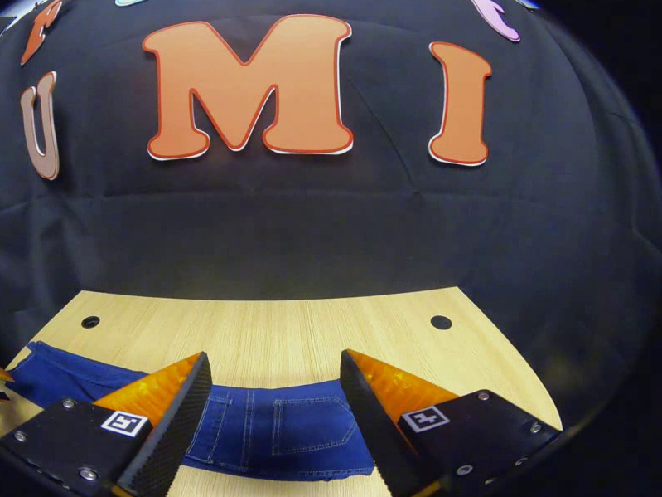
Prompt: Is pixel (x=263, y=160) out past 20cm from the camera?
Response: Yes.

Prompt: Not the pixel distance, the real one: how far is pixel (x=266, y=126) from pixel (x=81, y=109)? Measure in centimetres. Roughly is fine.
Response: Around 38cm.

Prompt: How far does the camera sit from pixel (x=81, y=109)? Measure in centimetres. Roughly is fine.
Response: Around 25cm.

Prompt: From this vantage point, how far off is pixel (x=226, y=356)? Measure in centimetres. Roughly is fine.
Response: Around 43cm.

Prompt: Pixel (x=364, y=196) is how far from the camera? Measure in centimetres. Roughly is fine.
Response: Around 48cm.

